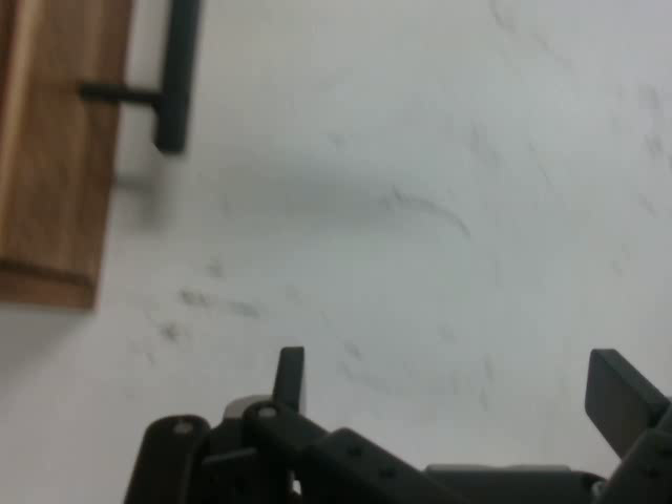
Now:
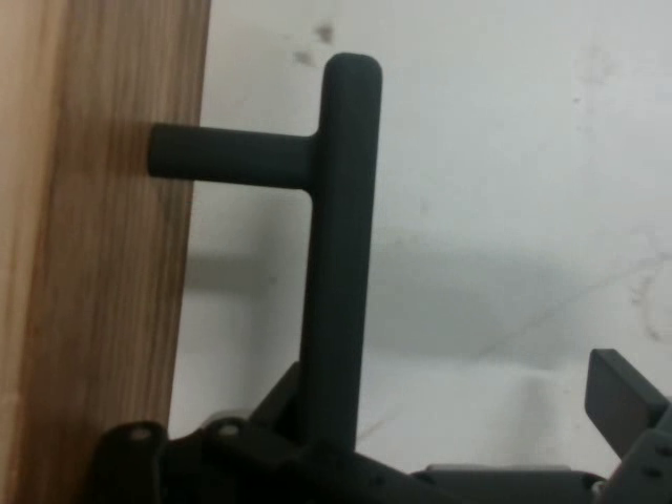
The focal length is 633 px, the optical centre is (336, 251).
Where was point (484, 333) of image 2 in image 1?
[410, 27]
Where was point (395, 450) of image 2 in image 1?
[359, 86]
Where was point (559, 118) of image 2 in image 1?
out of view
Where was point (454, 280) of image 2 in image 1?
out of view
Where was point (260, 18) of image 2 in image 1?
out of view
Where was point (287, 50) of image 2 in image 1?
out of view
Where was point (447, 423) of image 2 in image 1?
[388, 73]
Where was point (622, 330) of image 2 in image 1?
[486, 25]
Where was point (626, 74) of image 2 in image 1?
out of view
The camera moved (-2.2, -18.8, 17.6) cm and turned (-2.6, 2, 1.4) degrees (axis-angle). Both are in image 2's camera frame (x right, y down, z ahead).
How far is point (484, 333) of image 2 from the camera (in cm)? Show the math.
Match in image 1: (410, 27)
Lens distortion: small
Without the rotation = (410, 27) rotated by (2.6, -2, -1.4) degrees = (383, -7)
Parallax in y = -7 - 333 = -340 px
Pixels from centre = -7 - 251 = -258 px
Depth = (focal length * move down - pixels from centre * move ahead) / parallax = (633 * (-18.8) - (-258) * 17.6) / (-340) = (-11900.4 - (-4540.8)) / (-340) = -7359.6 / (-340) = 21.6 cm
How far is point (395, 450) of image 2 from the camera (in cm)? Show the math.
Match in image 1: (359, 86)
Lens distortion: small
Without the rotation = (359, 86) rotated by (2.6, -2, -1.4) degrees = (333, 55)
Parallax in y = 55 - 450 = -395 px
Pixels from centre = 55 - 251 = -196 px
Depth = (focal length * move down - pixels from centre * move ahead) / parallax = (633 * (-18.8) - (-196) * 17.6) / (-395) = (-11900.4 - (-3449.6)) / (-395) = -8450.8 / (-395) = 21.4 cm
